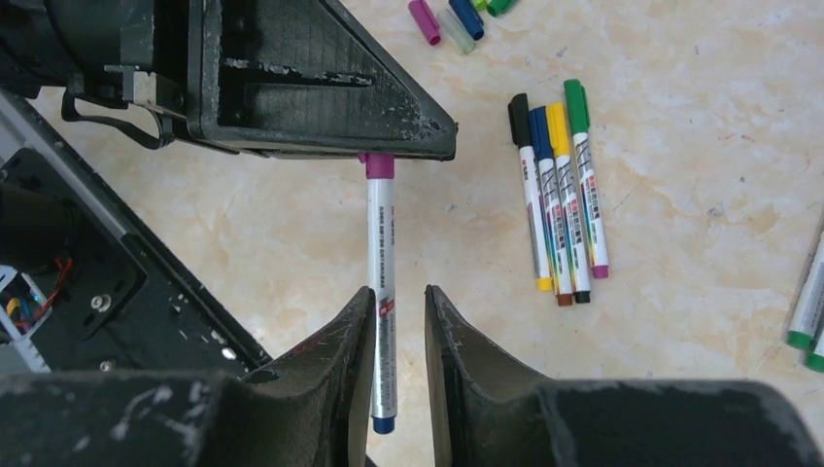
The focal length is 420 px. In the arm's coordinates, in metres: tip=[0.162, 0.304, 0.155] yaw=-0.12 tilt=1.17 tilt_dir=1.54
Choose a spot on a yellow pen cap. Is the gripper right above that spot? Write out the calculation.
Yellow pen cap: at (556, 116)
Spot straight below the gripper: (447, 326)
Gap right in the image: about 0.081 m
Gap up in the image: about 0.142 m
Image right, in the arm's axes = (cos(yaw), sin(yaw)) = (cos(-0.12), sin(-0.12)) = (0.993, -0.120)
Image up, in the arm's axes = (-sin(yaw), cos(yaw)) = (0.120, 0.993)
Move = gap right * image right + gap up * image up = 0.081 * (0.993, -0.120) + 0.142 * (0.120, 0.993) = (0.097, 0.131) m
Goal = tip + move = (0.162, 0.304) + (0.097, 0.131) = (0.259, 0.435) m
Length of the move = sqrt(0.097^2 + 0.131^2) = 0.163 m
Lined up (within 0.02 m)? 0.163 >= 0.02, so no
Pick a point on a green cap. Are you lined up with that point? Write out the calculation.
Green cap: at (573, 88)
Spot straight below the gripper: (447, 326)
Gap right in the image: about 0.094 m
Gap up in the image: about 0.161 m
Image right, in the arm's axes = (cos(yaw), sin(yaw)) = (cos(-0.12), sin(-0.12)) = (0.993, -0.120)
Image up, in the arm's axes = (-sin(yaw), cos(yaw)) = (0.120, 0.993)
Move = gap right * image right + gap up * image up = 0.094 * (0.993, -0.120) + 0.161 * (0.120, 0.993) = (0.113, 0.149) m
Goal = tip + move = (0.162, 0.304) + (0.113, 0.149) = (0.275, 0.453) m
Length of the move = sqrt(0.113^2 + 0.149^2) = 0.187 m
Lined up (within 0.02 m)? 0.187 >= 0.02, so no
